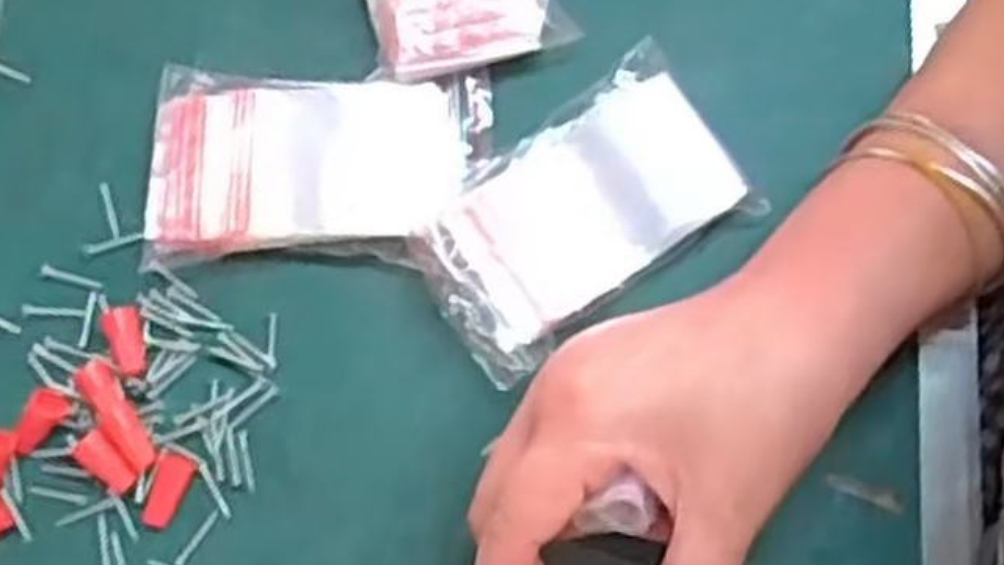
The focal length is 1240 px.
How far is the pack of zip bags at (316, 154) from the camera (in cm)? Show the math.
Edges: (149, 159), (466, 176)
True size ≈ 10.8 cm
Size in pixels = √((466 − 149)² + (176 − 159)²) = 317 px
Distance from the camera = focal length × true size / size in pixels = 1240 × 10.8 / 317 = 42.2 cm
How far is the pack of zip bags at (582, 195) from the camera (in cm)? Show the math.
Edges: (445, 318), (699, 114)
True size ≈ 10.8 cm
Size in pixels = √((699 − 445)² + (318 − 114)²) = 326 px
Distance from the camera = focal length × true size / size in pixels = 1240 × 10.8 / 326 = 41.1 cm
